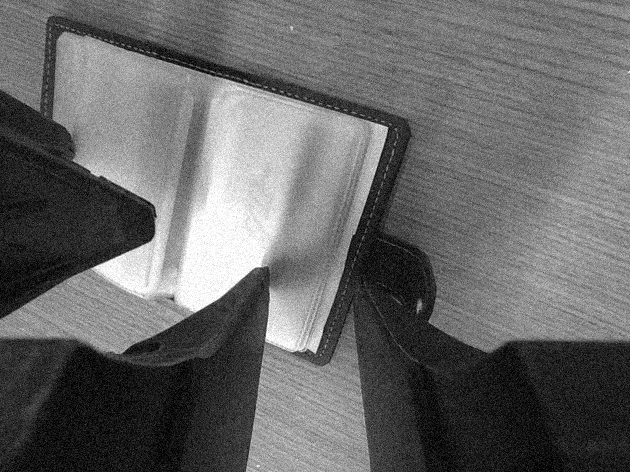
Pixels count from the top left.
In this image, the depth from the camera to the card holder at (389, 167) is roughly 13 cm.
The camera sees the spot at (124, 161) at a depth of 16 cm.
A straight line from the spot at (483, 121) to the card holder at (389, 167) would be 3 cm long.
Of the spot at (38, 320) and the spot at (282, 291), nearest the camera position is the spot at (282, 291).
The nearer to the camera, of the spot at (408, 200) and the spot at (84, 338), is the spot at (408, 200).
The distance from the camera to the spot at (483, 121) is 13 cm.
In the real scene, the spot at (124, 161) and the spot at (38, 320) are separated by 12 cm, point to point.
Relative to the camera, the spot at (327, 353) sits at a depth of 16 cm.
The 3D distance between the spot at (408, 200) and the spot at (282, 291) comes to 6 cm.
